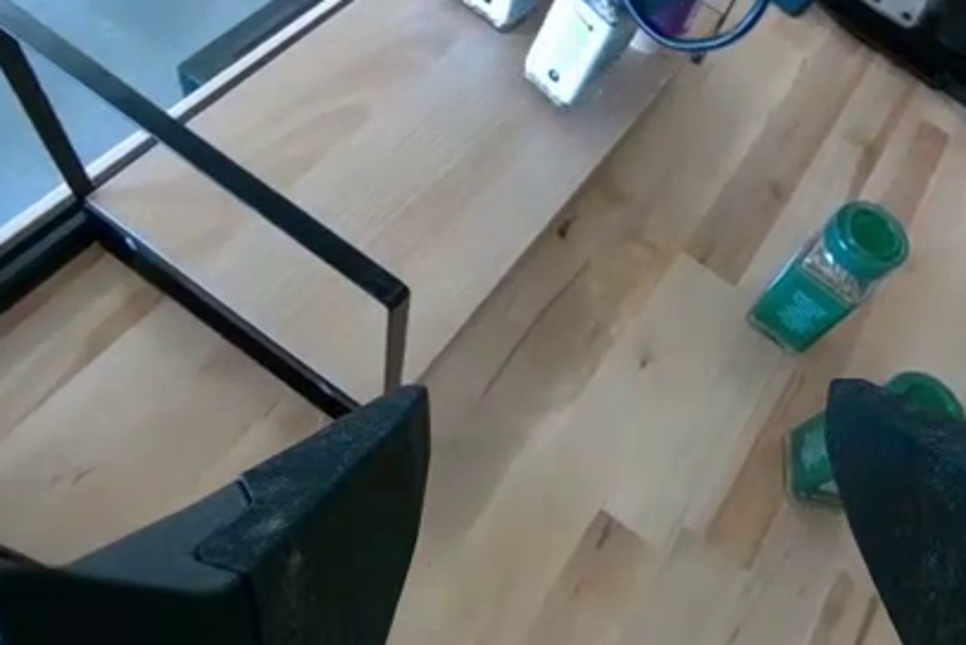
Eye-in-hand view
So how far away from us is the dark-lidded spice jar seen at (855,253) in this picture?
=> The dark-lidded spice jar seen at (855,253) sits about 41.6 centimeters away.
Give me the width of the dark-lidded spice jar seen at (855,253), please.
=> About 4.4 centimeters across.
